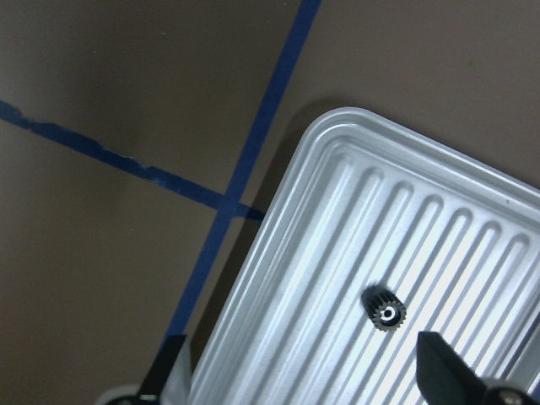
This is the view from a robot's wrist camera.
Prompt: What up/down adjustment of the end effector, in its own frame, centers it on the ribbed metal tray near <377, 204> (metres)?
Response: up by 0.048

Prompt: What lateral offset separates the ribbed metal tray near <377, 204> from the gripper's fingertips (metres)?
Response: right by 0.051

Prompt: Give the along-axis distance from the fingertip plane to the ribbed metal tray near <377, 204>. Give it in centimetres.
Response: 8.0

